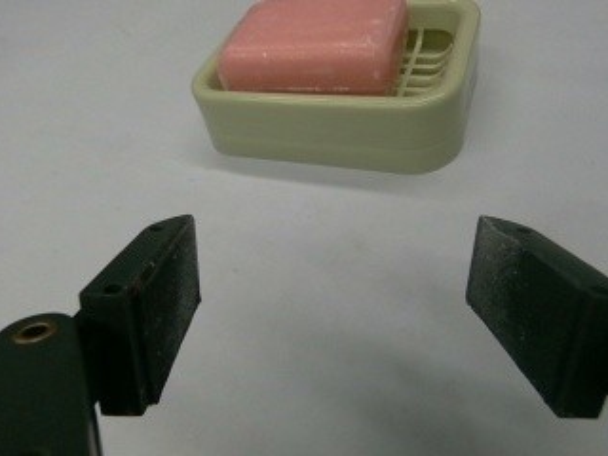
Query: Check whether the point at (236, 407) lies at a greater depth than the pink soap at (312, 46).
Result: No.
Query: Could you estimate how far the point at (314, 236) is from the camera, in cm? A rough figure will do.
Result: 16 centimetres.
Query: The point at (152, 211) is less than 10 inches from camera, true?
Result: Yes.
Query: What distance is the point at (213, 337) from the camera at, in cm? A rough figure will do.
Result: 15 centimetres.
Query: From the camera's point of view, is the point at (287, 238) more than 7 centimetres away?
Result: Yes.
